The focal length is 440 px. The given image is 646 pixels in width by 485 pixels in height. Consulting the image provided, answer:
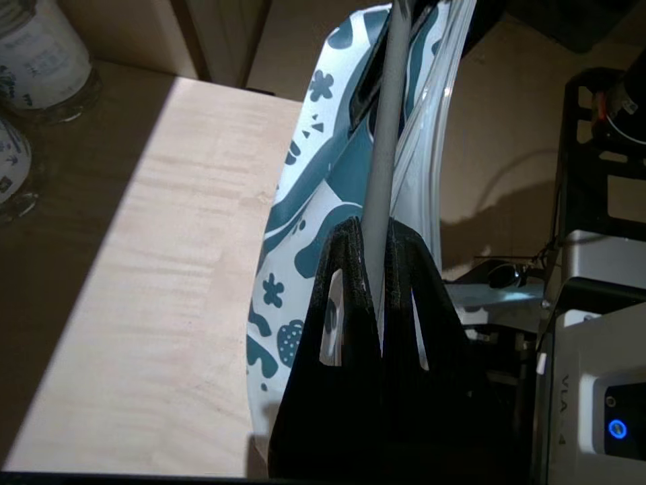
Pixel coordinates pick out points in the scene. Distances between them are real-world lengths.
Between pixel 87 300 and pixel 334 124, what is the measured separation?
0.199m

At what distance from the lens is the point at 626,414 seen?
395 mm

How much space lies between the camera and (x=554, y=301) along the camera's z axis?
44.0 cm

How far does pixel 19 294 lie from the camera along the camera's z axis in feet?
0.914

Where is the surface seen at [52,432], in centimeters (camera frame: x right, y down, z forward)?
(-15.5, 10.9, 25.0)

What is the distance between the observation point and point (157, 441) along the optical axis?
0.814 feet

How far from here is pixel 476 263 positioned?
1.106 m

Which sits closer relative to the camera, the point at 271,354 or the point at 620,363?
the point at 271,354

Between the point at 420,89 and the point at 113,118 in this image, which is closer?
the point at 420,89

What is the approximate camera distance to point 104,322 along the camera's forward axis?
272mm

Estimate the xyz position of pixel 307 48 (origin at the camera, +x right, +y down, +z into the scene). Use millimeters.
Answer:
(-45, -597, 1351)

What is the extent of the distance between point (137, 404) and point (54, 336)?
6.8cm

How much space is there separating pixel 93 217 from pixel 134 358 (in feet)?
0.333

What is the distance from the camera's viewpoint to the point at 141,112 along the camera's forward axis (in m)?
0.328

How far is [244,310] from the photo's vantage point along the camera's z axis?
0.275 m

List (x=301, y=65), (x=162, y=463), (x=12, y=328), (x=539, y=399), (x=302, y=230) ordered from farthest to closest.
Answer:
1. (x=301, y=65)
2. (x=539, y=399)
3. (x=12, y=328)
4. (x=162, y=463)
5. (x=302, y=230)

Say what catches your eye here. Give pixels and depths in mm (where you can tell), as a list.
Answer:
- grey handle (384, 141)
- printed bag (300, 201): 184 mm

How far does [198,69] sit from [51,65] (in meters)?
0.096
